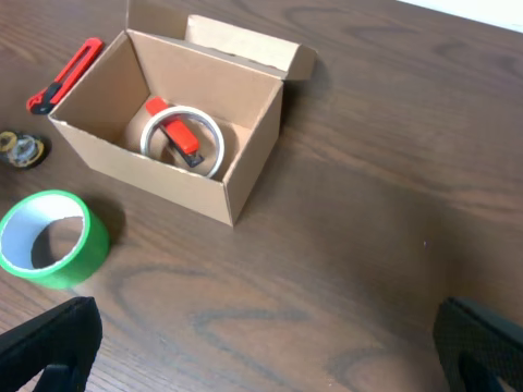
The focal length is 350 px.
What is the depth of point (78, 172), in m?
0.423
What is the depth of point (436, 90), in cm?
48.9
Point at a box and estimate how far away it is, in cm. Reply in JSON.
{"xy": [184, 58], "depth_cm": 39.3}
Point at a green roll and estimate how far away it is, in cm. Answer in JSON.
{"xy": [51, 206], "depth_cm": 37.1}
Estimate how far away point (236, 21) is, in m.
0.551
